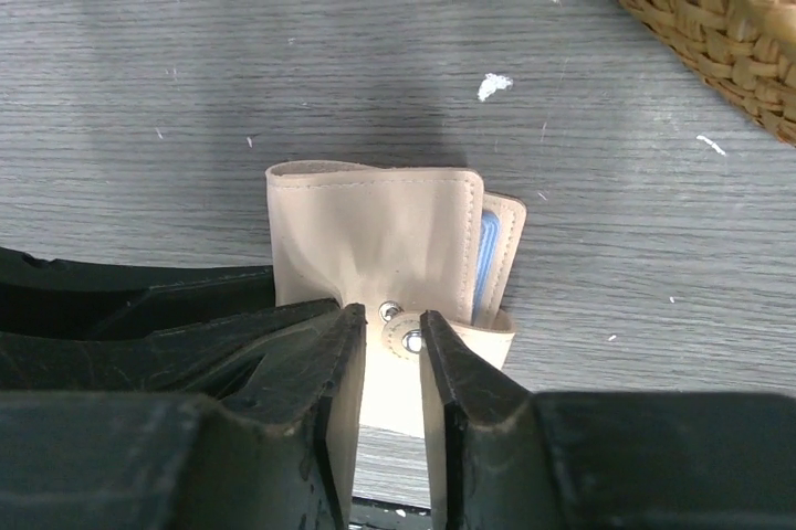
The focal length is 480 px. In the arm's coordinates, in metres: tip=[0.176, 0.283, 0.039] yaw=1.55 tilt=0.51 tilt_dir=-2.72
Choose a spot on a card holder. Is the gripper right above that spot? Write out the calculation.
Card holder: at (376, 229)
Spot straight below the gripper: (397, 307)
Offset right in the picture ~ -0.007 m
Offset up in the picture ~ 0.028 m
Picture right, in the arm's axes = (cos(yaw), sin(yaw)) = (cos(1.55), sin(1.55)) = (0.021, 1.000)
Picture up, in the arm's axes = (-sin(yaw), cos(yaw)) = (-1.000, 0.021)
Move = offset right * picture right + offset up * picture up = -0.007 * (0.021, 1.000) + 0.028 * (-1.000, 0.021) = (-0.028, -0.006) m
New position = tip + move = (0.176, 0.283) + (-0.028, -0.006) = (0.148, 0.277) m
Distance to move = sqrt((-0.028)**2 + (-0.006)**2) = 0.029 m
Lined up (within 0.02 m)? 0.029 >= 0.02, so no
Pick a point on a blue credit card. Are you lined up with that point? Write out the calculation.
Blue credit card: at (490, 220)
Spot straight below the gripper: (397, 307)
Offset right in the picture ~ 0.026 m
Offset up in the picture ~ 0.029 m
Picture right, in the arm's axes = (cos(yaw), sin(yaw)) = (cos(1.55), sin(1.55)) = (0.021, 1.000)
Picture up, in the arm's axes = (-sin(yaw), cos(yaw)) = (-1.000, 0.021)
Move = offset right * picture right + offset up * picture up = 0.026 * (0.021, 1.000) + 0.029 * (-1.000, 0.021) = (-0.028, 0.027) m
New position = tip + move = (0.176, 0.283) + (-0.028, 0.027) = (0.148, 0.310) m
Distance to move = sqrt((-0.028)**2 + 0.027**2) = 0.039 m
Lined up (within 0.02 m)? 0.039 >= 0.02, so no
